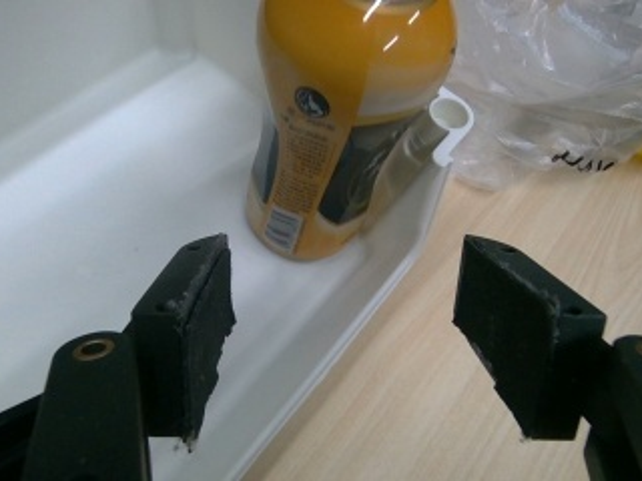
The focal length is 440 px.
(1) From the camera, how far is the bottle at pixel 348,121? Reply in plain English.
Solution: Depth: 12.7 cm.
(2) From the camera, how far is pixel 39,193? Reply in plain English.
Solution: Depth: 21.6 cm.
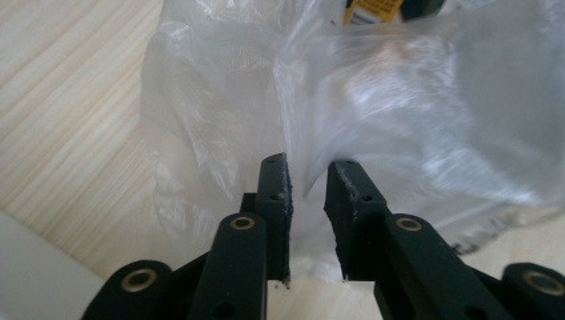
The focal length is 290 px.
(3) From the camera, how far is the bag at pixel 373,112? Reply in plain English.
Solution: Depth: 15.1 cm.
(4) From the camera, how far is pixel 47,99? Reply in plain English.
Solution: Depth: 16.5 cm.
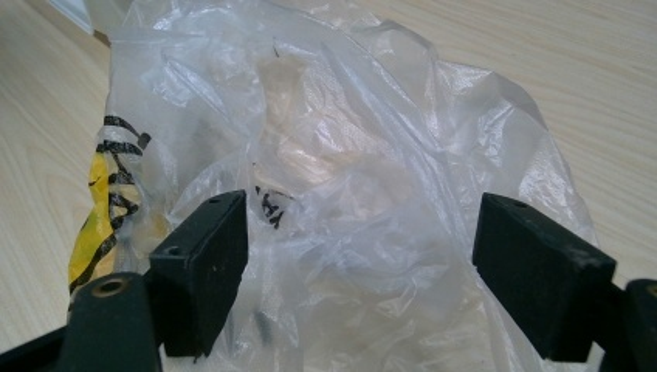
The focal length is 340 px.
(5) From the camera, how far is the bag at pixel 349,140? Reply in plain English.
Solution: Depth: 21.3 cm.
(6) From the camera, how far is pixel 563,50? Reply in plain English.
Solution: Depth: 27.7 cm.
